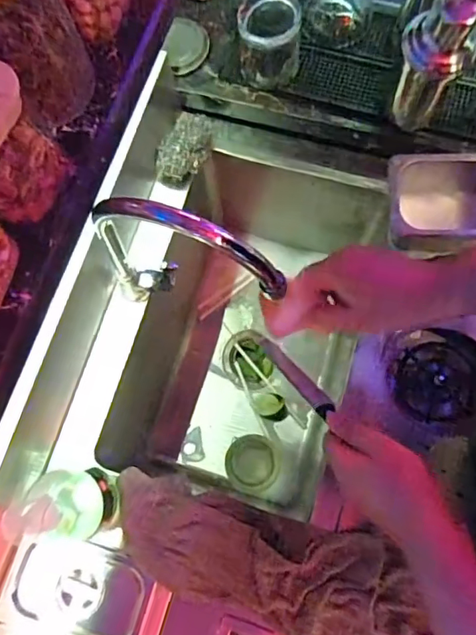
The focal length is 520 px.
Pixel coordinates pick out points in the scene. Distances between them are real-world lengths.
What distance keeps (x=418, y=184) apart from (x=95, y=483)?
547mm

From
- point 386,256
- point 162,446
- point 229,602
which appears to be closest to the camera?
point 386,256

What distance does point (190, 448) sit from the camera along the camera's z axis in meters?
0.952

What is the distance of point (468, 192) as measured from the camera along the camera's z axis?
67.6 cm

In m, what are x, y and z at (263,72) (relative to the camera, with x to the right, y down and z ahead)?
(0.034, -0.337, 0.706)

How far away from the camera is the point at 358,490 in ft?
1.651

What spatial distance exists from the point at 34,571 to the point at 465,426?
1.804 ft

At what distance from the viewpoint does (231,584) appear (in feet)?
1.974

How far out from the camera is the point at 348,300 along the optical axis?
1.723 feet

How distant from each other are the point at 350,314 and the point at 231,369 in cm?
50.1

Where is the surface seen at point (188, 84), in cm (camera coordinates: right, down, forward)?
(-7.1, -33.1, 72.8)

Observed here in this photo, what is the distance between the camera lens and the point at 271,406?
941 mm

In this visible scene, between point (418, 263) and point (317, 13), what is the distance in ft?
1.330

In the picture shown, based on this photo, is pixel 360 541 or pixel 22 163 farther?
pixel 360 541

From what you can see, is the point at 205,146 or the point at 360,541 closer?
the point at 360,541

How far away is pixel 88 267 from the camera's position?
2.252 ft

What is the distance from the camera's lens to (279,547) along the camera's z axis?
0.611 meters

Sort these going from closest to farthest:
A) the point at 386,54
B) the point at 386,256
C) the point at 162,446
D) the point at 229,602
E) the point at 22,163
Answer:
the point at 22,163 → the point at 386,256 → the point at 229,602 → the point at 386,54 → the point at 162,446

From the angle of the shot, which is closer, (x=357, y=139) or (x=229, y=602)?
(x=229, y=602)

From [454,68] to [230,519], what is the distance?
1.845 ft

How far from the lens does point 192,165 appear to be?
71.6 centimetres

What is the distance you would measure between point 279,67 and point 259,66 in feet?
0.090

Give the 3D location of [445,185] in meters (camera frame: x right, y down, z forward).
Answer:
(0.268, -0.172, 0.679)
